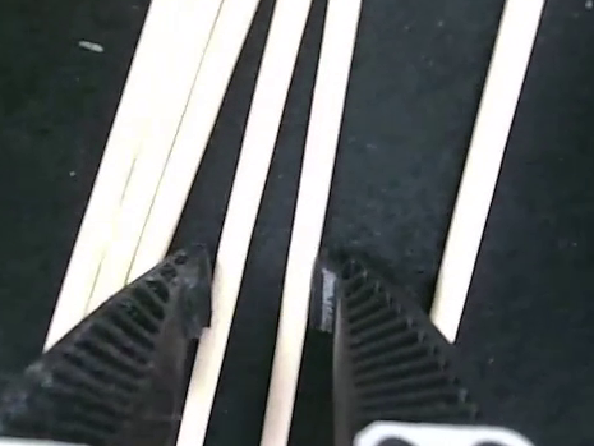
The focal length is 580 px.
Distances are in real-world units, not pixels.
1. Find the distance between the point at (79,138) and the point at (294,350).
0.07 m
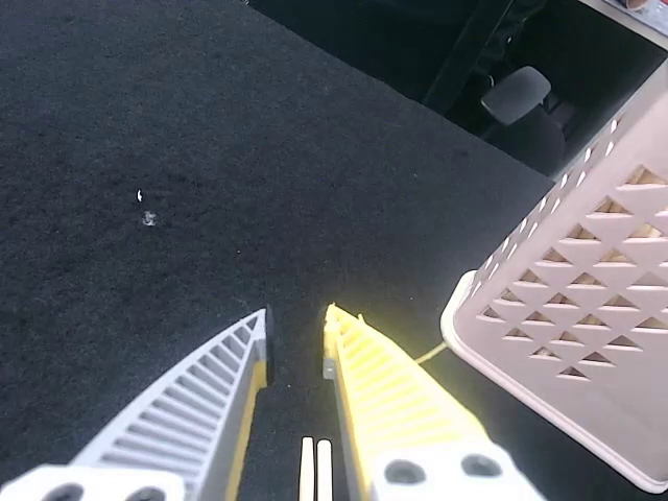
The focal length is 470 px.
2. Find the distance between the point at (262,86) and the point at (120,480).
0.33 m
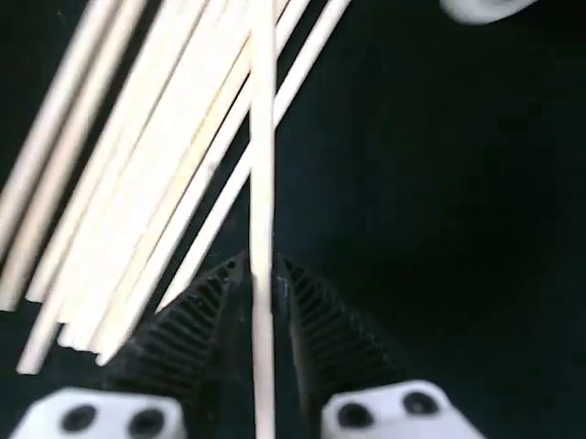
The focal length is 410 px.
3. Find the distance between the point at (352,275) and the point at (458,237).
0.05 m
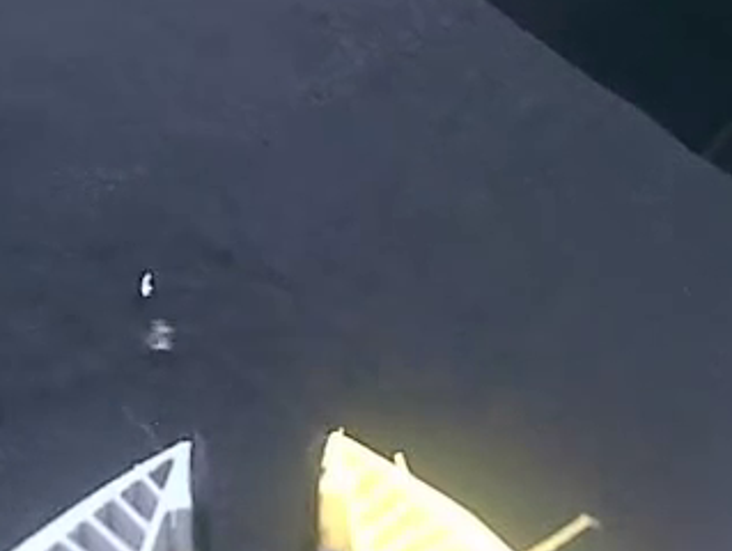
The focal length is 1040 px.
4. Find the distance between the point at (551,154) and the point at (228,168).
0.14 m
